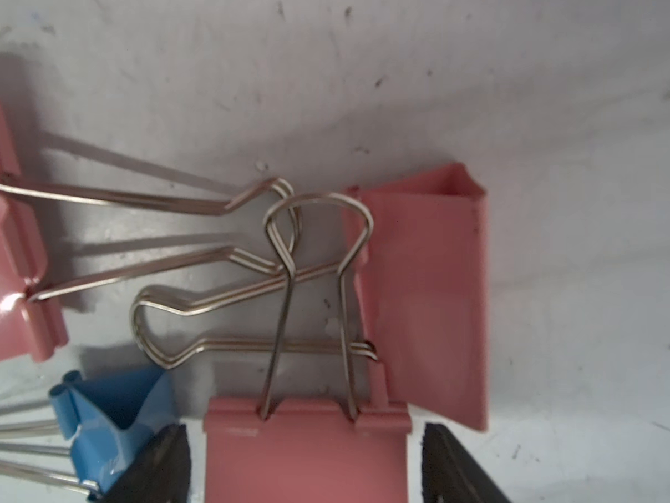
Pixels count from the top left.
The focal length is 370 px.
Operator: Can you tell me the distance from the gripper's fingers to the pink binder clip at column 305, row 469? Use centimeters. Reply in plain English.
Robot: The distance from the fingertips to the pink binder clip at column 305, row 469 is 0.5 centimeters.
